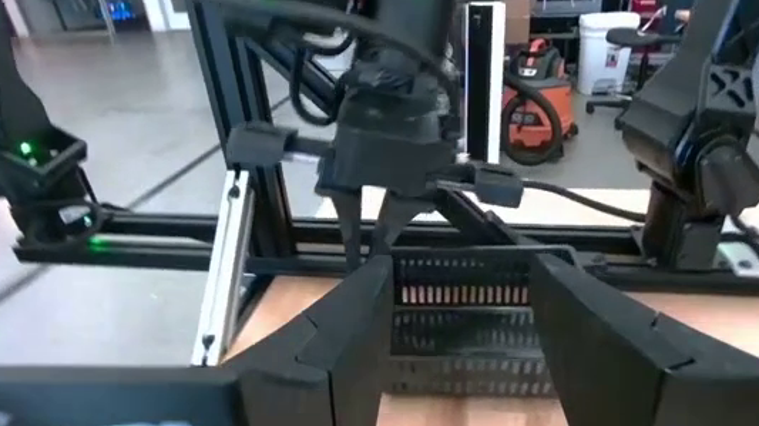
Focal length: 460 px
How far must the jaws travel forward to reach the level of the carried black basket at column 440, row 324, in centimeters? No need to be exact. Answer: 19 cm
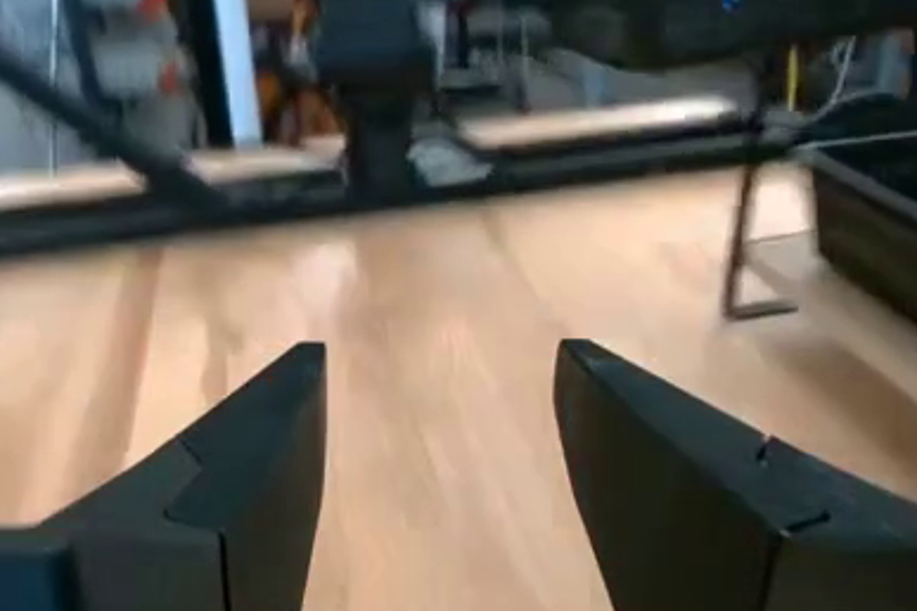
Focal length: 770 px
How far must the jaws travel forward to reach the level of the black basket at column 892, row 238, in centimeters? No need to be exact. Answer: 24 cm
